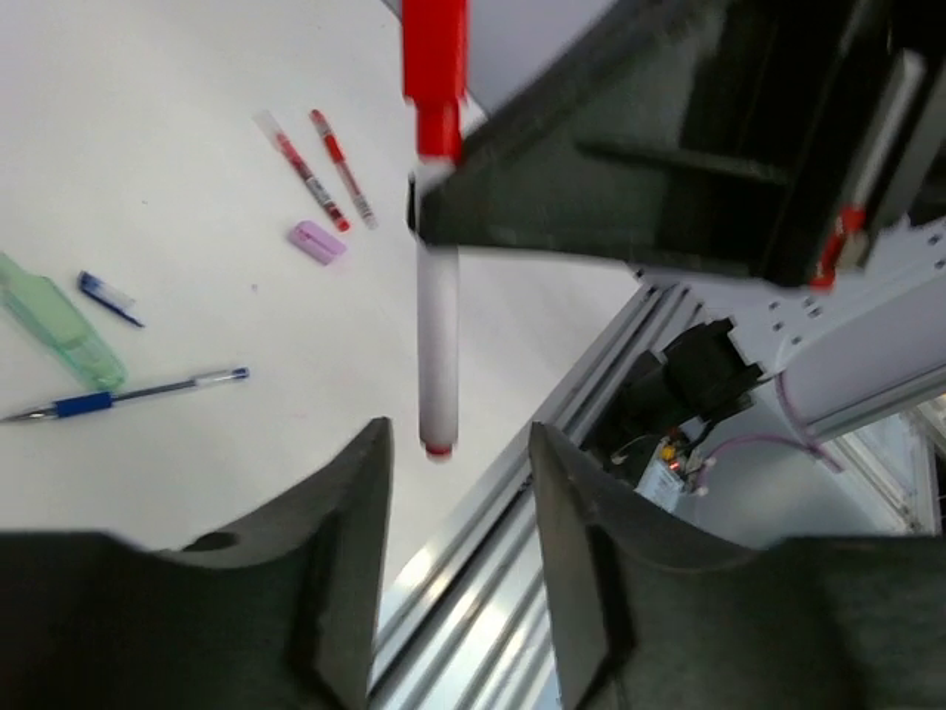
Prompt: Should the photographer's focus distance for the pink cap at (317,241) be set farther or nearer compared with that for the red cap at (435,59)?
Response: farther

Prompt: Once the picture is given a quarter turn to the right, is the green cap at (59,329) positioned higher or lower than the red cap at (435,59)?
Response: higher

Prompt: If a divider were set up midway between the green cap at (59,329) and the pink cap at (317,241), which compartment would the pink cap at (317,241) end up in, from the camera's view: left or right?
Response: right

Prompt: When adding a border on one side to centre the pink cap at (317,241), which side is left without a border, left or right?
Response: right

